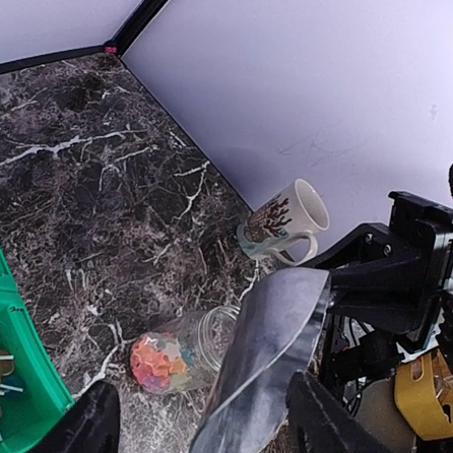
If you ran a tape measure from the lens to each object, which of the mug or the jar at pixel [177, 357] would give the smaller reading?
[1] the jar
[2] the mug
[1]
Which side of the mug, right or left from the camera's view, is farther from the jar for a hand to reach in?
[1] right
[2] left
[1]
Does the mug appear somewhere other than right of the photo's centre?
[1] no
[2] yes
[1]
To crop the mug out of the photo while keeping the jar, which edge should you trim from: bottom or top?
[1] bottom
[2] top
[2]
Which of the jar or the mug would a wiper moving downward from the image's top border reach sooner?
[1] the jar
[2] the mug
[2]
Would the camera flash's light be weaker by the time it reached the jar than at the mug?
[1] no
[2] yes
[1]
